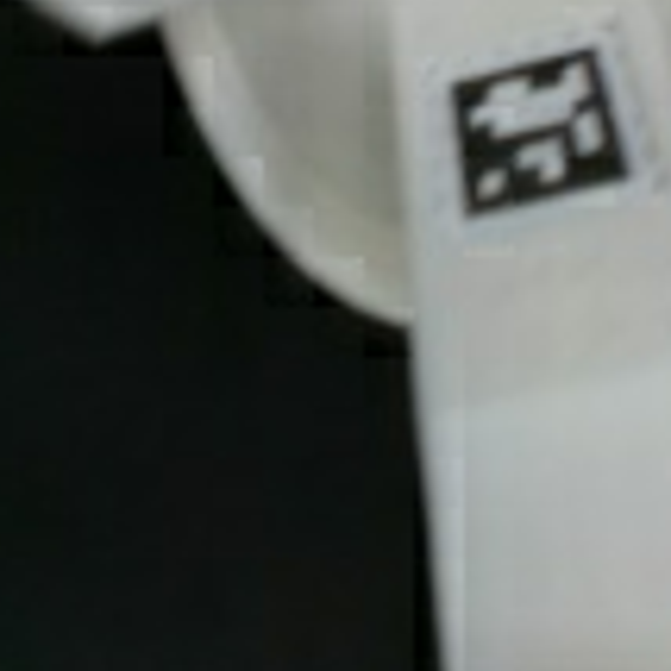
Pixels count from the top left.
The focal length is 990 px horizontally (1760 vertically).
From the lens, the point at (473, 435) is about 0.10 m away.
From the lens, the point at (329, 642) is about 0.21 m away.
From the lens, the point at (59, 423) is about 0.20 m away.
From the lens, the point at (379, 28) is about 0.17 m away.
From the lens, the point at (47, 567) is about 0.21 m away.
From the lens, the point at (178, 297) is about 0.19 m away.
